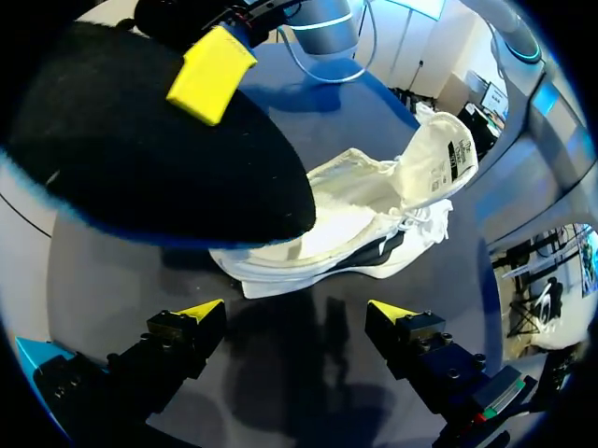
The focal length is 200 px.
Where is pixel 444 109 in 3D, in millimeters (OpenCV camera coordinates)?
(2146, -1742, 1884)

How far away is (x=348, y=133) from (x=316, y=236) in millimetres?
223

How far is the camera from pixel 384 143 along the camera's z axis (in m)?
0.319

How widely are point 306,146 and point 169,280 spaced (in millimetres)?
277

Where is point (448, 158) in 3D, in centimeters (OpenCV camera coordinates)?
(11.5, -5.4, 11.2)

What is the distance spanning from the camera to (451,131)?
0.099 meters

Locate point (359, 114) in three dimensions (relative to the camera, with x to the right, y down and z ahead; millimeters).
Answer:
(130, -241, 351)

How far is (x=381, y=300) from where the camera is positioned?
210 mm

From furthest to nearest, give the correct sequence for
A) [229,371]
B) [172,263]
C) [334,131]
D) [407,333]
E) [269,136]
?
[334,131]
[172,263]
[229,371]
[269,136]
[407,333]

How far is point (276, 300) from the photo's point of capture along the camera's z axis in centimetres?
20.4

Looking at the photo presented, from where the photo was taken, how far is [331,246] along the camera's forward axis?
0.215 metres

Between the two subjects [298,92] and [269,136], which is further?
[298,92]

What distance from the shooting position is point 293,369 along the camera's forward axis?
0.571ft

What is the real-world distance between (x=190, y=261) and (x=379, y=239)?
0.209m

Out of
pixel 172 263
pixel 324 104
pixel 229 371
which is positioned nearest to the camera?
pixel 229 371

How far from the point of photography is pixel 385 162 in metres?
0.155

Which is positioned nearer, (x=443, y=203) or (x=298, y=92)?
(x=443, y=203)

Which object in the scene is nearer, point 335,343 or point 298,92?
point 335,343

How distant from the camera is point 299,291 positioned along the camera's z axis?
210 millimetres

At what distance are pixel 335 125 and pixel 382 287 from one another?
286mm

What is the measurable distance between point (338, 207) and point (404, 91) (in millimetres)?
2464

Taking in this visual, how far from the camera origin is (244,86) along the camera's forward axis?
37.5 cm

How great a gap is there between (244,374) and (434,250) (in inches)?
11.81
